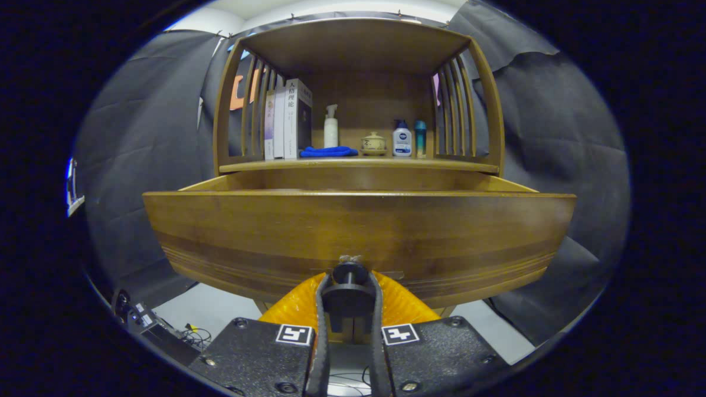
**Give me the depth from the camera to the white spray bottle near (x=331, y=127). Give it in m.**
0.561 m

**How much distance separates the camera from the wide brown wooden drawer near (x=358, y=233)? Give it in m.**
0.139 m

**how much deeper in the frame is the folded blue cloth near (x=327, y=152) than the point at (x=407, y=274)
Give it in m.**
0.337 m

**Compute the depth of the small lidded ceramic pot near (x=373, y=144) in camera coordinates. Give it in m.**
0.536 m

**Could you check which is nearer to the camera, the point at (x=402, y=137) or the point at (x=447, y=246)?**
the point at (x=447, y=246)

